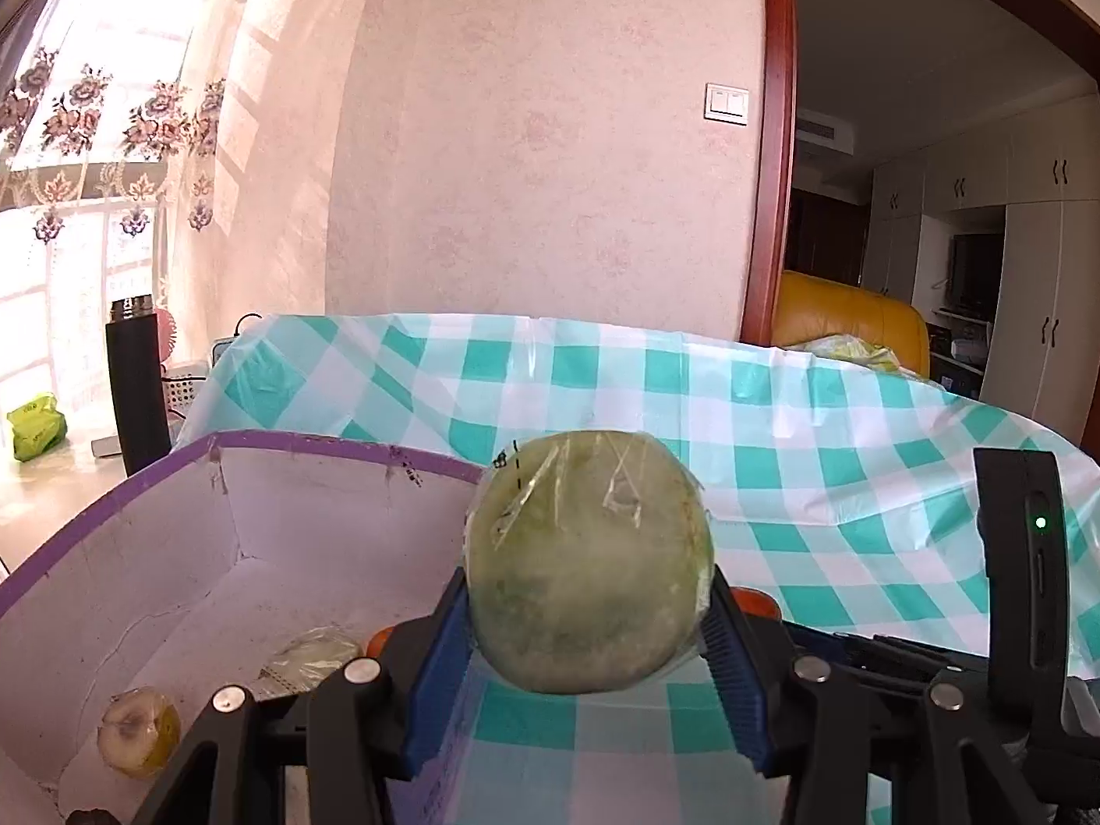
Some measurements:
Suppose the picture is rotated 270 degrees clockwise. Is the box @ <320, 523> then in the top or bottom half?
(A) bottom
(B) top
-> A
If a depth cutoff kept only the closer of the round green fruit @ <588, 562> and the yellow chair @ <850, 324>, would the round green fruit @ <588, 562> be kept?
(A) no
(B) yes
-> B
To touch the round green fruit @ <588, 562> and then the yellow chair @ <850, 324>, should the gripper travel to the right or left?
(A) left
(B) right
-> B
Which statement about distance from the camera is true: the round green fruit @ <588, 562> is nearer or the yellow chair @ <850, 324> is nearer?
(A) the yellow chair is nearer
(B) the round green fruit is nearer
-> B
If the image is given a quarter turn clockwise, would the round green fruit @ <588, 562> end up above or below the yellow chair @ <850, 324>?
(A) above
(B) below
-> A
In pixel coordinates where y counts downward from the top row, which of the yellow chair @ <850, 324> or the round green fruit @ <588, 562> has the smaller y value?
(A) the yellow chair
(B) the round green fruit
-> A
